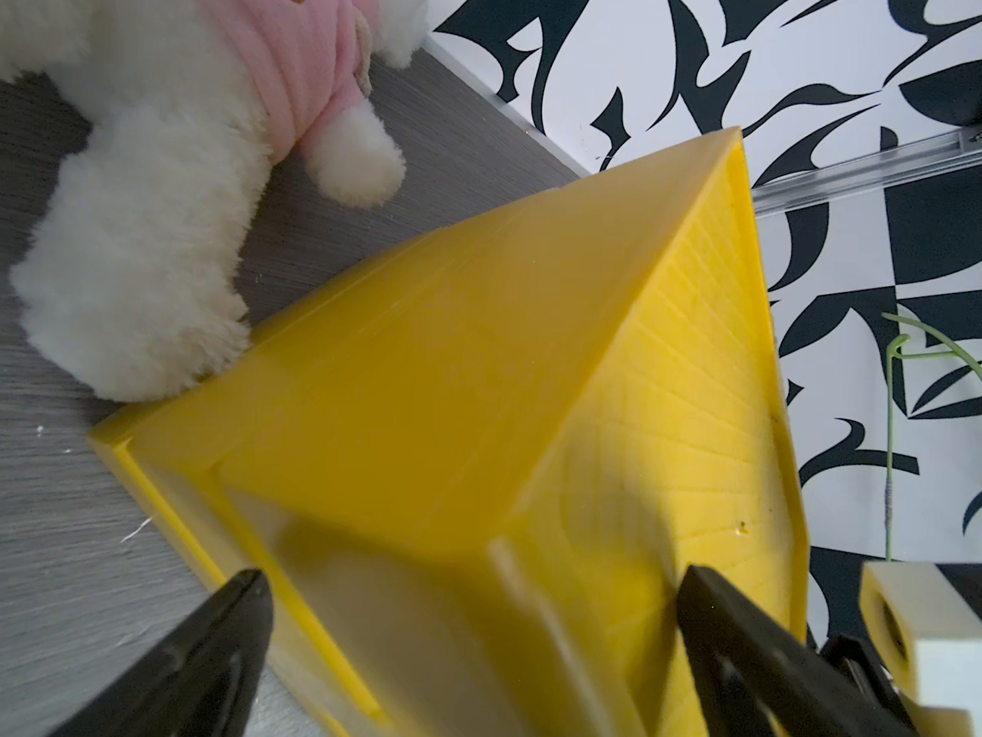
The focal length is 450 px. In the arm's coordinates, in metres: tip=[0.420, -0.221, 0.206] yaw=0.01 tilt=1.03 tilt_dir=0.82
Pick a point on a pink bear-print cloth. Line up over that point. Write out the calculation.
Pink bear-print cloth: pixel (284, 8)
Going straight down, the gripper lands at: (466, 595)
Error right in the picture ≈ -0.010 m
Error up in the picture ≈ 0.196 m
Picture right, in the arm's axes = (cos(yaw), sin(yaw)) = (cos(0.01), sin(0.01)) = (1.000, 0.010)
Picture up, in the arm's axes = (-sin(yaw), cos(yaw)) = (-0.010, 1.000)
Move = error right · picture right + error up · picture up = -0.010 · (1.000, 0.010) + 0.196 · (-0.010, 1.000) = (-0.012, 0.196) m
Target = tip + move = (0.420, -0.221) + (-0.012, 0.196) = (0.408, -0.025) m
Distance to move = √((-0.012)² + 0.196²) = 0.196 m
Already lined up (within 0.02 m)? 0.196 ≥ 0.02, so no
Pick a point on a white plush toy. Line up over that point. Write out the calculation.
White plush toy: pixel (209, 58)
Going straight down, the gripper lands at: (466, 595)
Error right in the picture ≈ -0.031 m
Error up in the picture ≈ 0.166 m
Picture right, in the arm's axes = (cos(yaw), sin(yaw)) = (cos(0.01), sin(0.01)) = (1.000, 0.010)
Picture up, in the arm's axes = (-sin(yaw), cos(yaw)) = (-0.010, 1.000)
Move = error right · picture right + error up · picture up = -0.031 · (1.000, 0.010) + 0.166 · (-0.010, 1.000) = (-0.033, 0.166) m
Target = tip + move = (0.420, -0.221) + (-0.033, 0.166) = (0.387, -0.055) m
Distance to move = √((-0.033)² + 0.166²) = 0.169 m
Already lined up (within 0.02 m)? 0.169 ≥ 0.02, so no
